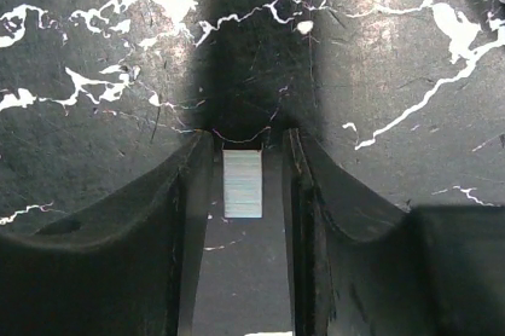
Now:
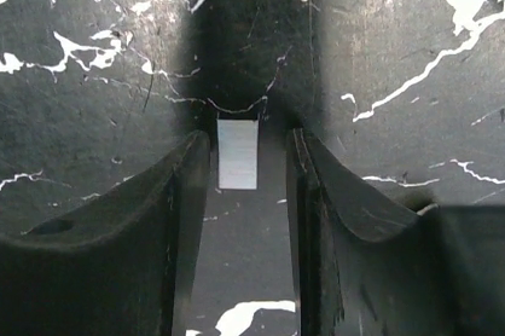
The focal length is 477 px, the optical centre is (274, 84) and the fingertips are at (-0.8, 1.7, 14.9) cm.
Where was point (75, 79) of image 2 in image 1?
[85, 112]
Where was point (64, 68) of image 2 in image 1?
[75, 101]
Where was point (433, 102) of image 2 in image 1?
[433, 129]
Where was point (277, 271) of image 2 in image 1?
[284, 301]
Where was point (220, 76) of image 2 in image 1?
[224, 107]
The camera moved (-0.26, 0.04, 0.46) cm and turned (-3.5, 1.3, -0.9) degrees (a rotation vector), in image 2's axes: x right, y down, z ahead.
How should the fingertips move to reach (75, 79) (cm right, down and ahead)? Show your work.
In image 1: (85, 112)
Lens distortion: small
Corrected for the turn = (85, 112) rotated by (3.5, -1.3, 0.9) degrees = (72, 80)
Disparity in x = 72 - 75 = -3 px, too small to triangulate
Depth by eye ~ 14.4 cm
Right of the camera = (x - centre x) * depth / focal length = (75 - 274) * 14.4 / 477 = -6.0 cm
Down from the camera = (y - centre y) * depth / focal length = (79 - 84) * 14.4 / 477 = -0.2 cm
From the fingertips = (right, down, depth) - fingertips = (-6.0, -0.2, 14.4) - (-0.8, 1.7, 14.9) = (-5.2, -1.9, -0.5) cm
Would closing now pinch that exact spot? no
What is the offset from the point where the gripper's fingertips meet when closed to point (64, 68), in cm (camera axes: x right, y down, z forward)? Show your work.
In image 1: (75, 101)
Lens distortion: small
Corrected for the turn = (75, 101) rotated by (3.5, -1.3, 0.9) degrees = (62, 69)
Disparity in x = 62 - 64 = -2 px, too small to triangulate
Depth by eye ~ 14.2 cm
Right of the camera = (x - centre x) * depth / focal length = (64 - 274) * 14.2 / 477 = -6.3 cm
Down from the camera = (y - centre y) * depth / focal length = (68 - 84) * 14.2 / 477 = -0.5 cm
From the fingertips = (right, down, depth) - fingertips = (-6.3, -0.5, 14.2) - (-0.8, 1.7, 14.9) = (-5.5, -2.2, -0.7) cm
Would closing now pinch that exact spot? no
